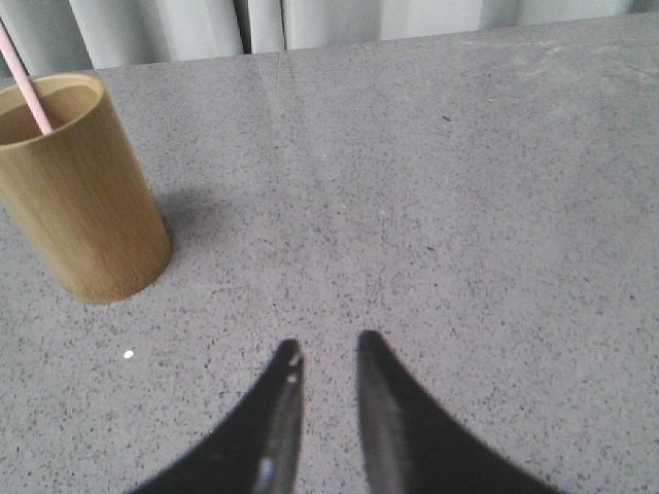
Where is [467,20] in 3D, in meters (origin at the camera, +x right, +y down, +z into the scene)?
(0.169, -0.257, 0.611)

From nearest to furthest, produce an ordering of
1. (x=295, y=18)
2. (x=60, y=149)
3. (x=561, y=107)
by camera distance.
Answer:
1. (x=60, y=149)
2. (x=561, y=107)
3. (x=295, y=18)

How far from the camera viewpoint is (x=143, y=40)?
639 mm

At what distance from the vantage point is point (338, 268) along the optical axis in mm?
353

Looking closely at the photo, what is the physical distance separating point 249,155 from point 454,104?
205mm

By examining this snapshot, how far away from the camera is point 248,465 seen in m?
0.066

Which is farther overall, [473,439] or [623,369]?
[623,369]

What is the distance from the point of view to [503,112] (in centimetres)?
47.8

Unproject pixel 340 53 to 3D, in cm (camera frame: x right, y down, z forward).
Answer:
(1.7, -21.6, 60.2)

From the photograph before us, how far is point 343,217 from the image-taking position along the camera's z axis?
0.391m

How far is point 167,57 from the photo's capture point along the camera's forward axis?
2.141 feet

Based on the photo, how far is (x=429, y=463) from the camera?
0.065 meters

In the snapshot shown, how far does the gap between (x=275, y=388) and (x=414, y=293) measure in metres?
0.253

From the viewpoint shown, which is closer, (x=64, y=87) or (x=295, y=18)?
(x=64, y=87)

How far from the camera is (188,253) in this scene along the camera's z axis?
1.237 ft

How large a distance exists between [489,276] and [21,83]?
315 mm

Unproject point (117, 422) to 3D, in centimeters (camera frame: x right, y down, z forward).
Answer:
(-11.6, 10.4, 28.5)

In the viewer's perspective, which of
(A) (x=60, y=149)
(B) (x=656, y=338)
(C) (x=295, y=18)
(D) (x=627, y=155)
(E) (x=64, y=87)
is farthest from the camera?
(C) (x=295, y=18)

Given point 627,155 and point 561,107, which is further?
point 561,107

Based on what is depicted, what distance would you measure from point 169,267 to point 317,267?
10.8 cm

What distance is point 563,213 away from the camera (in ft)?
1.223

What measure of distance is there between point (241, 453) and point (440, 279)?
0.283 m

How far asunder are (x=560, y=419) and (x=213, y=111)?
420mm
